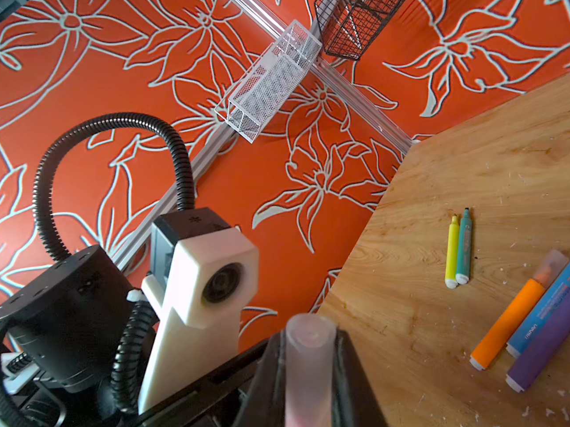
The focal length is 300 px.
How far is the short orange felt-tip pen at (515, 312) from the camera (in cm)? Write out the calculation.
Physical size ≈ 13.3 cm
Endpoints: (474, 366), (561, 253)
Size in the image = √((561 − 474)² + (366 − 253)²) = 143 px
Depth = focal length × physical size / size in the image = 300 × 13.3 / 143 = 27.9 cm
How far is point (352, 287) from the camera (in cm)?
62.3
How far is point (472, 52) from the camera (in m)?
0.565
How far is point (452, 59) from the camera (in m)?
0.603
